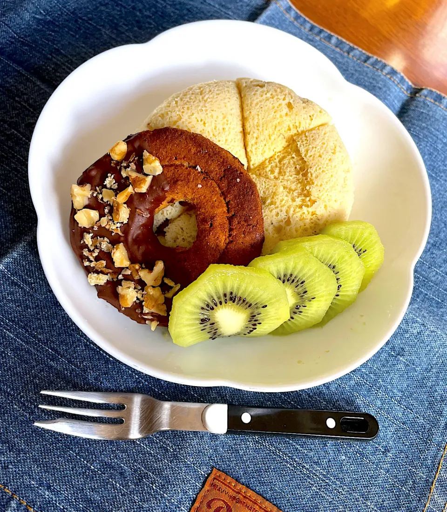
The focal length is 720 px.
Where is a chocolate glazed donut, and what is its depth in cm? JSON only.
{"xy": [171, 186], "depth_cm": 30.2}
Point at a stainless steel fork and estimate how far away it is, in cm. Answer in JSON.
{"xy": [203, 419], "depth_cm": 31.7}
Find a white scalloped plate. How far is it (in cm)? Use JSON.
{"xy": [126, 106], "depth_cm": 34.3}
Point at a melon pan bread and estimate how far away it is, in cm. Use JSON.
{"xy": [272, 149], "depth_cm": 32.7}
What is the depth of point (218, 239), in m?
0.306
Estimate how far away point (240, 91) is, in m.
0.334
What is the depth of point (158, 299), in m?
0.304
